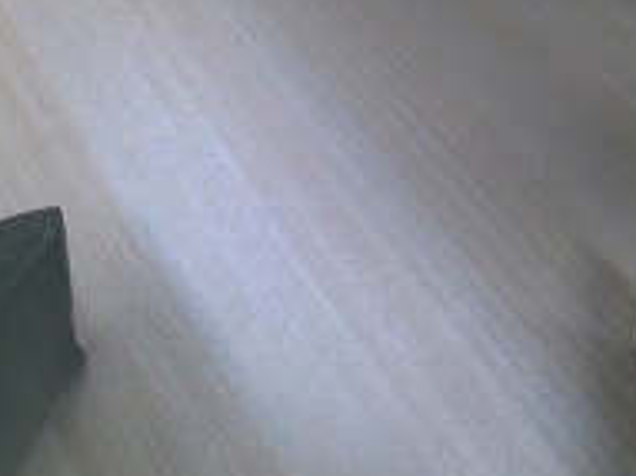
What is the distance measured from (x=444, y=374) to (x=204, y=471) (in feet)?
0.115

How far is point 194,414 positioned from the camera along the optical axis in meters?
0.099

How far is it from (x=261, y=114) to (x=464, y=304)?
0.046 meters

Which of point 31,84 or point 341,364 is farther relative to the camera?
point 31,84

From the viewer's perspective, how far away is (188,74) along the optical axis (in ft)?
0.409

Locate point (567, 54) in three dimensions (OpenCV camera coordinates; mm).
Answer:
(44, -32, 127)

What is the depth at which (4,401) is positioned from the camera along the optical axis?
0.232 feet

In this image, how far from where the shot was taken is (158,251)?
0.110 meters

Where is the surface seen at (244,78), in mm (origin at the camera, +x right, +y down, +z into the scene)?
(-13, -28, 124)

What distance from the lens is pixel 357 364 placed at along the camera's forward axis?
0.102 metres

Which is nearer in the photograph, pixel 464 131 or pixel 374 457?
pixel 374 457

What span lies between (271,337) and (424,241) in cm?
2.7

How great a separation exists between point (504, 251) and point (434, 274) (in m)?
0.011

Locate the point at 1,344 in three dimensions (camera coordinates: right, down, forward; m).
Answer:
(-0.030, 0.010, 0.069)

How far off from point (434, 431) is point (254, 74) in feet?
0.216

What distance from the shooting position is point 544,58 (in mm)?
127

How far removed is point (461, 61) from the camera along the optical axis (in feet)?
0.413

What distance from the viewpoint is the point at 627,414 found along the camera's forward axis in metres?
0.100

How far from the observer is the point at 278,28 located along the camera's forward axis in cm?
12.9

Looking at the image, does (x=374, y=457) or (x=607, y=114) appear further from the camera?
(x=607, y=114)

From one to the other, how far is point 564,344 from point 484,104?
0.042 metres
